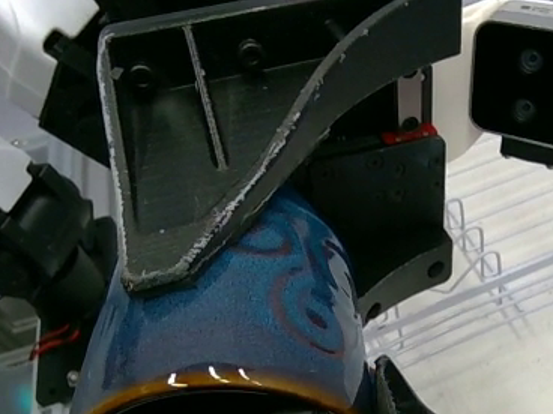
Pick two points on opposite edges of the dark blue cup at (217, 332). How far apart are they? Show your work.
Actual size ≈ 5.6 cm
Edge pixels: (103, 308), (365, 365)
Size in the image = √((365 - 103)² + (365 - 308)²) = 268 px
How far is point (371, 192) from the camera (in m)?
0.20
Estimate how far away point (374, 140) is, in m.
0.20
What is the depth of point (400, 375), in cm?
13.7
